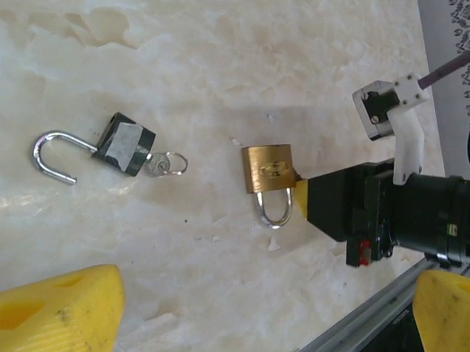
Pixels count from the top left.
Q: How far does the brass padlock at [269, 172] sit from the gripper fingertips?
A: It measures 21.6 cm.
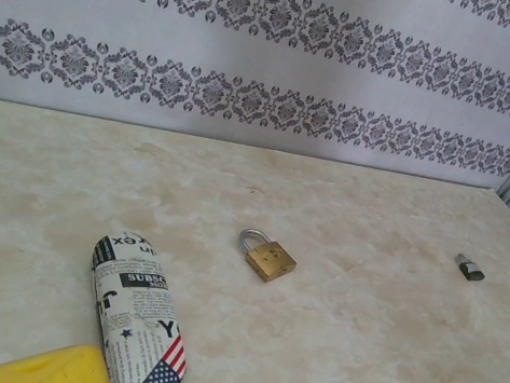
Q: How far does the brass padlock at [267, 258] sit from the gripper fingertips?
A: It measures 39.7 cm.
